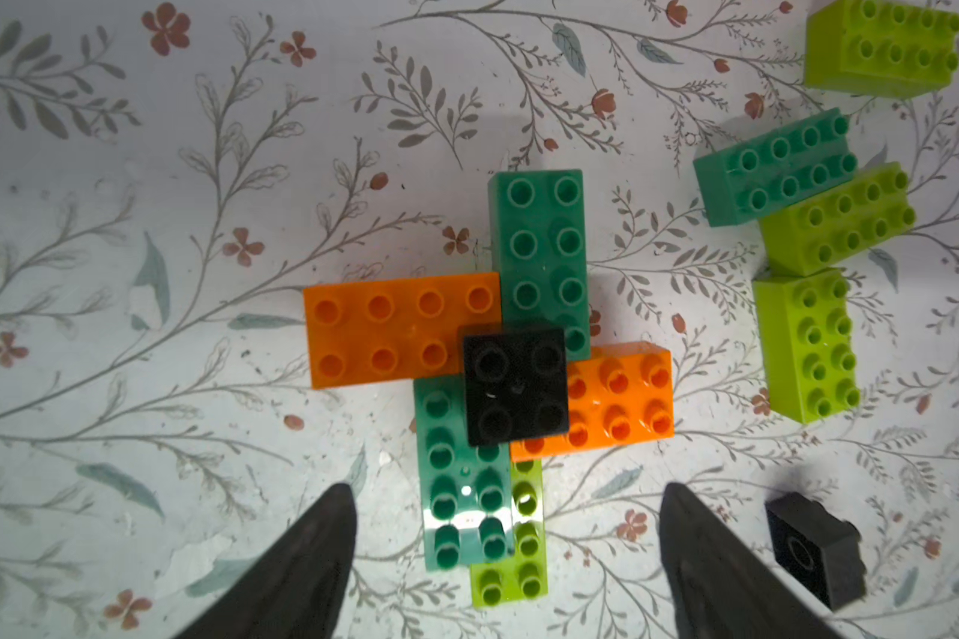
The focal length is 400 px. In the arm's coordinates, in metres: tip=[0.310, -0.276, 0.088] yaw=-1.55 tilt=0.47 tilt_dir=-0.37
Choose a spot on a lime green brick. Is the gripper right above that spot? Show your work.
Lime green brick: at (878, 48)
Where the gripper would land: (497, 452)
Offset right in the picture ≈ 0.179 m
Offset up in the picture ≈ 0.142 m
Picture right, in the arm's axes = (cos(yaw), sin(yaw)) = (cos(-1.55), sin(-1.55)) = (0.021, -1.000)
Picture up, in the arm's axes = (-sin(yaw), cos(yaw)) = (1.000, 0.021)
Move = offset right * picture right + offset up * picture up = 0.179 * (0.021, -1.000) + 0.142 * (1.000, 0.021) = (0.146, -0.176) m
New position = tip + move = (0.310, -0.276) + (0.146, -0.176) = (0.456, -0.452) m
Length of the move = sqrt(0.146^2 + (-0.176)^2) = 0.229 m
Lined up (within 0.02 m)? 0.229 >= 0.02, so no
